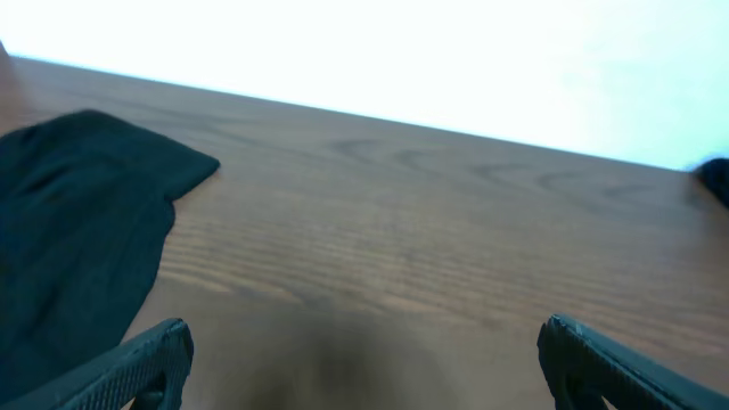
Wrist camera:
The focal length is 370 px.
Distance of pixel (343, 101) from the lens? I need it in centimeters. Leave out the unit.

58.1

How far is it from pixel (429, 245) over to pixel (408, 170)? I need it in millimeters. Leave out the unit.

135

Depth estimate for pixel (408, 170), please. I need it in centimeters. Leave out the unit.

50.1

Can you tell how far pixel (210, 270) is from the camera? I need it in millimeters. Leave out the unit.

334

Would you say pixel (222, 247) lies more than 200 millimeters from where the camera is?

yes

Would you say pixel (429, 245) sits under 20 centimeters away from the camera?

no

